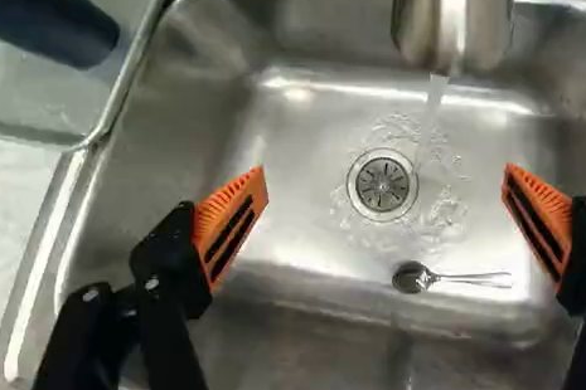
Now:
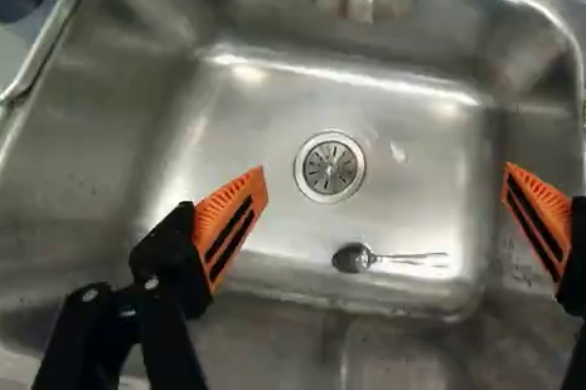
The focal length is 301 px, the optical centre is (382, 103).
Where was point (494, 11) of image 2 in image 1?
[554, 19]
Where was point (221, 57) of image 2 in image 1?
[272, 81]
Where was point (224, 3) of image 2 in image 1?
[275, 30]
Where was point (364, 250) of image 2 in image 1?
[423, 270]
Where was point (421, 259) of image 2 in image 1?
[482, 280]
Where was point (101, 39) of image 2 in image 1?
[168, 76]
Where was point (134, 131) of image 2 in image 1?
[200, 158]
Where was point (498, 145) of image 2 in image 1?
[560, 158]
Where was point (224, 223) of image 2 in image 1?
on the gripper
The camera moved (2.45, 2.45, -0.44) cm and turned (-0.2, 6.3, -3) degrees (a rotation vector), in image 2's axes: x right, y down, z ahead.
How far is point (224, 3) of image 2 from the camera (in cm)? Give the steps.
Same point in image 1: (275, 30)
Lens distortion: small
Corrected for the turn = (275, 30) rotated by (0.2, -6.3, 3) degrees = (240, 19)
Parallax in x = 240 - 224 = 16 px
Pixels from centre = 240 - 382 = -142 px
Depth = (focal length × move right - pixels from centre × move ahead) / parallax = (301 × 2.45 - (-142) × (-0.44)) / 16 = (737.45 - 62.48) / 16 = 674.97 / 16 = 42.2 cm
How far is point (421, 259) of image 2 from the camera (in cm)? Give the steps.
Same point in image 1: (482, 280)
Lens distortion: small
Corrected for the turn = (482, 280) rotated by (0.2, -6.3, 3) degrees = (437, 278)
Parallax in y = 278 - 259 = 19 px
Pixels from centre = 278 - 103 = 175 px
Depth = (focal length × move down - pixels from centre × move ahead) / parallax = (301 × 2.45 - 175 × (-0.44)) / 19 = (737.45 - (-77)) / 19 = 814.45 / 19 = 42.9 cm
